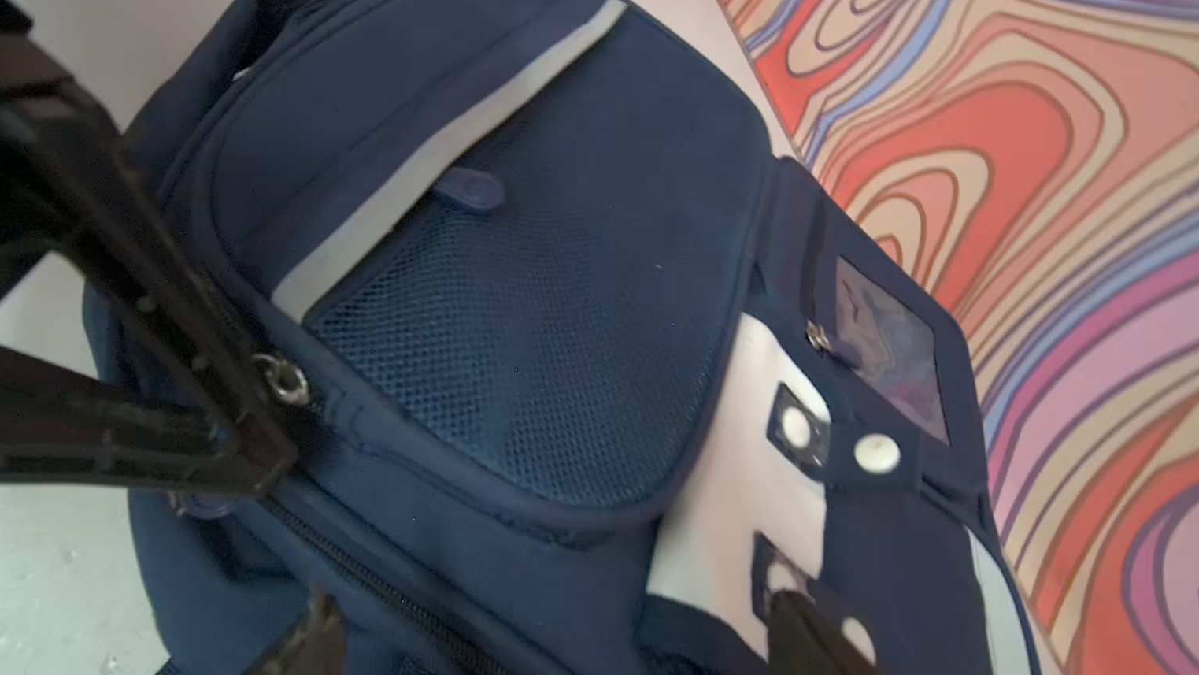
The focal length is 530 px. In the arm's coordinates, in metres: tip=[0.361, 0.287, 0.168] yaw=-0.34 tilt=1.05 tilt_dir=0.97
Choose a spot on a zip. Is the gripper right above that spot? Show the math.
Zip: pixel (390, 594)
Where the gripper would land: (492, 632)
Gap right in the picture ≈ -0.026 m
Gap up in the picture ≈ 0.007 m
Picture right, in the arm's axes = (cos(yaw), sin(yaw)) = (cos(-0.34), sin(-0.34)) = (0.943, -0.333)
Picture up, in the arm's axes = (-sin(yaw), cos(yaw)) = (0.333, 0.943)
Move = gap right × picture right + gap up × picture up = -0.026 × (0.943, -0.333) + 0.007 × (0.333, 0.943) = (-0.022, 0.015) m
Target = tip + move = (0.361, 0.287) + (-0.022, 0.015) = (0.339, 0.302) m
Length of the move = √((-0.022)² + 0.015²) = 0.027 m
Lined up (within 0.02 m)? 0.027 ≥ 0.02, so no
